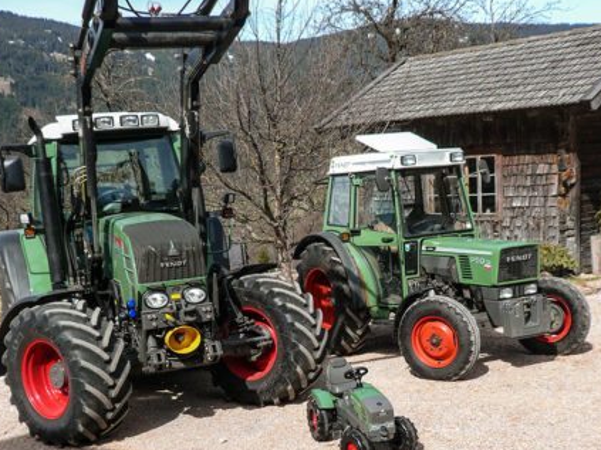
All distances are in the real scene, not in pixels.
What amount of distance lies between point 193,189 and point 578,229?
949 centimetres

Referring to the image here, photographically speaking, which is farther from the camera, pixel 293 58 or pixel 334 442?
pixel 293 58

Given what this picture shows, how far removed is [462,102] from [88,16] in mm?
10364

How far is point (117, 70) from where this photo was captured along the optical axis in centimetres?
1988

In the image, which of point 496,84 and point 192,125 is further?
point 496,84

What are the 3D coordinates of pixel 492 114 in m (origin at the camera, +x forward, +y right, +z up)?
(14.35, 3.65, 2.11)

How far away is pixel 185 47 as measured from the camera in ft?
19.7

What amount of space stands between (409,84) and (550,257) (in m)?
5.41

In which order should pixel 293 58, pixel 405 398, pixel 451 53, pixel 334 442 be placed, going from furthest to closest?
pixel 451 53, pixel 293 58, pixel 405 398, pixel 334 442

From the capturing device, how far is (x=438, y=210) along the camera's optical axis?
27.8 feet

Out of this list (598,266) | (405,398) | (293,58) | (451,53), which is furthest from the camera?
(451,53)

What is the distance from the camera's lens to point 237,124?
1115cm

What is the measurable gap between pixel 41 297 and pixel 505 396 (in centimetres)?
409

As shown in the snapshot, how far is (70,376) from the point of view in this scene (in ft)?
18.4

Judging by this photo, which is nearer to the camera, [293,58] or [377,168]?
[377,168]

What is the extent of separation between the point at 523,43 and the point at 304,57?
6.27 m

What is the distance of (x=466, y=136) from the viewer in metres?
15.3

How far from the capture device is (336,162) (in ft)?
28.9

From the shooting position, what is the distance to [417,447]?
5523 mm

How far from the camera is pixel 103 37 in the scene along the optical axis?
18.0 ft

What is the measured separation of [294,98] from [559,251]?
5.67 m

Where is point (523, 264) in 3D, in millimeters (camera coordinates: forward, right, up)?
(7636, 2273, -405)

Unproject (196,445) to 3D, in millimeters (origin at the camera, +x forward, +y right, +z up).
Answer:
(5857, -803, -1707)
